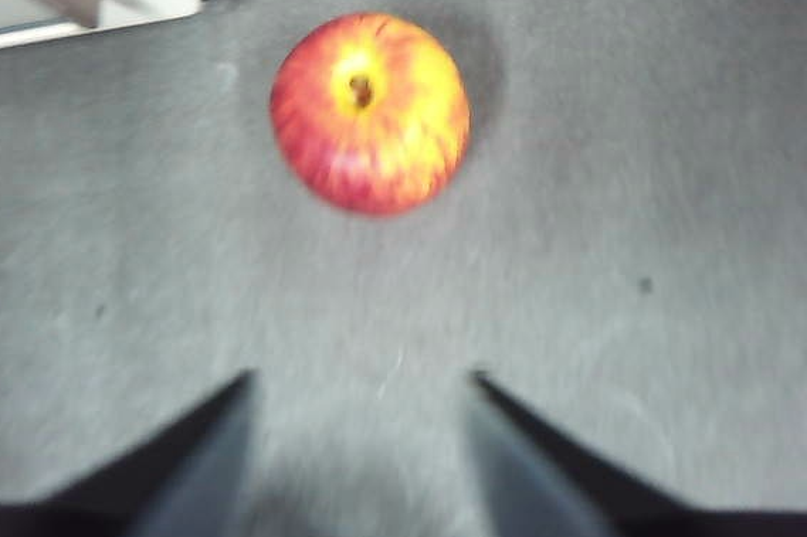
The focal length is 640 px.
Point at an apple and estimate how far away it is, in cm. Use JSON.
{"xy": [370, 112], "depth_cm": 22.5}
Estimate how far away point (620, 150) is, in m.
0.261
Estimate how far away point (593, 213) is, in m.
0.261
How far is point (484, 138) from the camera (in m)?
0.276
